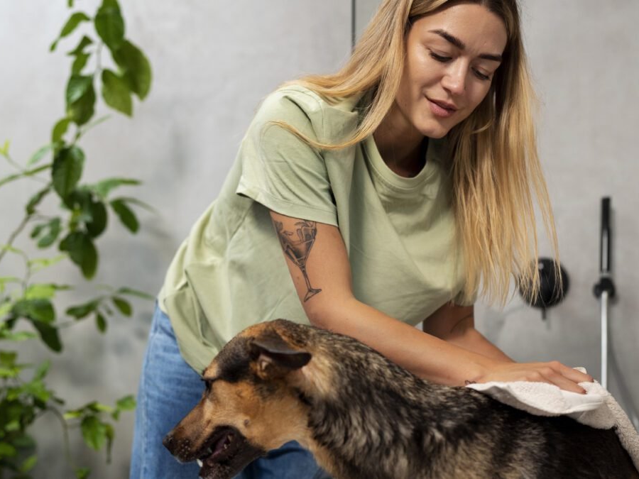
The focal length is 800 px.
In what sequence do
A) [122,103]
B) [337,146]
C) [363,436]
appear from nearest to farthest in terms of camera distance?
[363,436] → [337,146] → [122,103]

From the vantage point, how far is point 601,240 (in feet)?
9.32

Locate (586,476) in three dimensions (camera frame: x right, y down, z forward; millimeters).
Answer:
(385, 342, 1136)

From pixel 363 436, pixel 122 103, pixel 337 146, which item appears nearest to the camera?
pixel 363 436

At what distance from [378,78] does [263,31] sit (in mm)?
1806

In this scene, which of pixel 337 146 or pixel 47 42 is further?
pixel 47 42

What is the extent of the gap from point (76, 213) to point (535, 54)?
1827 millimetres

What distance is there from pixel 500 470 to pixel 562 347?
194 cm

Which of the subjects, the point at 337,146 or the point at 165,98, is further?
the point at 165,98

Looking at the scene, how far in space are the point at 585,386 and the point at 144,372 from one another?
96 centimetres

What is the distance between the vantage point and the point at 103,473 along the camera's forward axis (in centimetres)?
338

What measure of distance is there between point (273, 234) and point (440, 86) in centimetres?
42

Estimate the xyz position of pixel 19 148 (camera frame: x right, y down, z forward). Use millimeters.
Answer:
(-1216, -369, 3316)

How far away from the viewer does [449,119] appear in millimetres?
1481

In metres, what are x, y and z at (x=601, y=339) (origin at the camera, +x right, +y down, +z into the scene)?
(1.03, 0.37, 2.89)

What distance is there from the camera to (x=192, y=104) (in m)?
3.24

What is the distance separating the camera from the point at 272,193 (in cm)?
138

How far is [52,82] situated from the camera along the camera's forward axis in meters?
3.29

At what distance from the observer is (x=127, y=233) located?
3.33 m

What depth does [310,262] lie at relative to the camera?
1334mm

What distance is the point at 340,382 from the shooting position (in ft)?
3.68

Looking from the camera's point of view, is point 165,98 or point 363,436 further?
point 165,98

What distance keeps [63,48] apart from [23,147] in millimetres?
432
